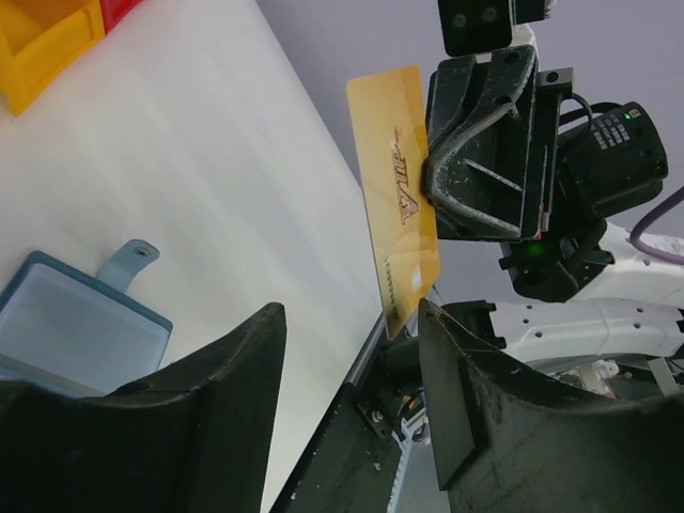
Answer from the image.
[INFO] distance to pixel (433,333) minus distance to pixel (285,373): -281mm
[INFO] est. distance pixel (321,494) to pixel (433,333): 321mm
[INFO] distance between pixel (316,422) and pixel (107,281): 232mm
